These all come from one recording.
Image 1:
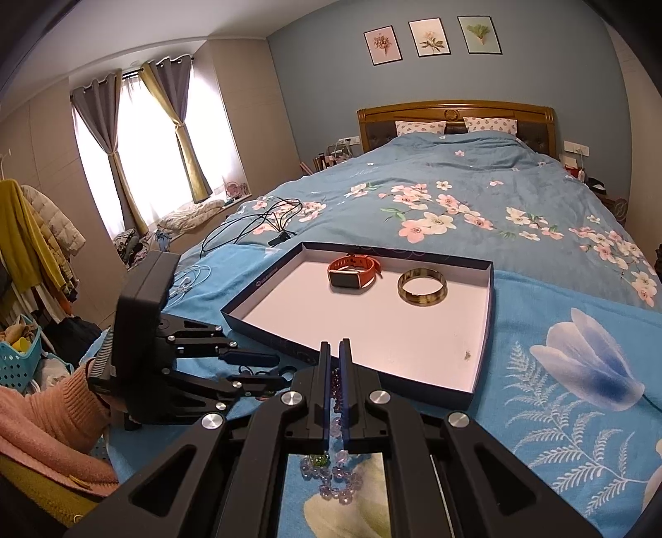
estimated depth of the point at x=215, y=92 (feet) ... 5.9
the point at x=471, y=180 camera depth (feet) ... 2.8
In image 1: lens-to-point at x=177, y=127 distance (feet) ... 5.9
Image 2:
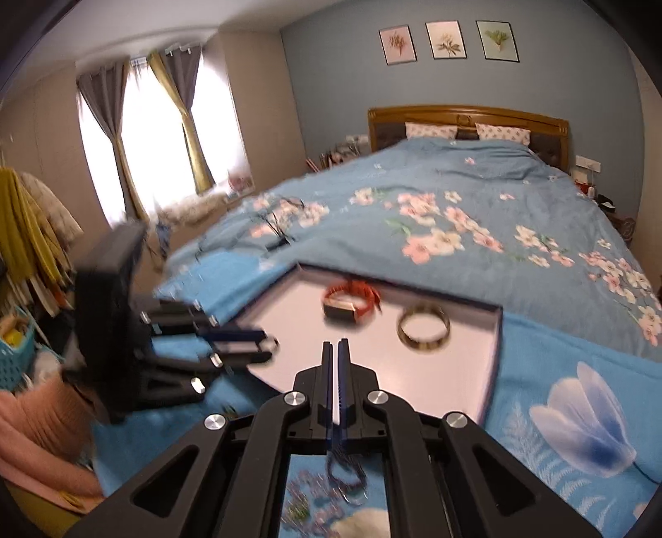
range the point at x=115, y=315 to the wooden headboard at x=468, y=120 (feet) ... 7.4
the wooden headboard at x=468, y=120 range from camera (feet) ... 4.8
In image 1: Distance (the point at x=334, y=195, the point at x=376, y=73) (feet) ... 5.8
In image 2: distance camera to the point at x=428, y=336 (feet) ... 0.9
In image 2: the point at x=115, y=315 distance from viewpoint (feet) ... 0.4
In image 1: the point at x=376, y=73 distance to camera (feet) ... 5.6
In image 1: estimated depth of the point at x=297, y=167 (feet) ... 9.2
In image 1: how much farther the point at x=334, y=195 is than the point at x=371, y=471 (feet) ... 2.9
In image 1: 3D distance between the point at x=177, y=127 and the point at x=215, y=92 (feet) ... 1.7
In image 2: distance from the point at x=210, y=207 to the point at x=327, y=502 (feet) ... 7.8
